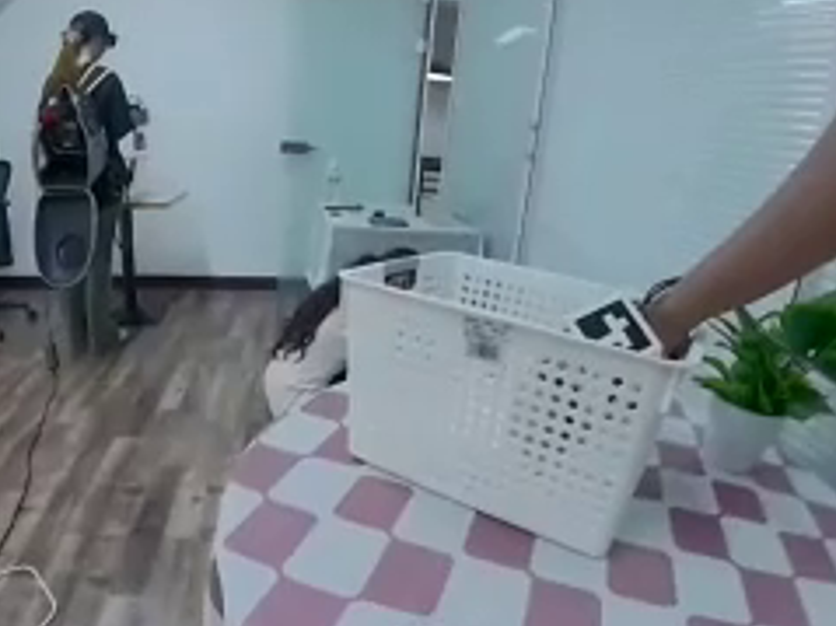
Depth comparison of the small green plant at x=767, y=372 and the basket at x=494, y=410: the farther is the small green plant.
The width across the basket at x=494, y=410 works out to 0.307 meters.
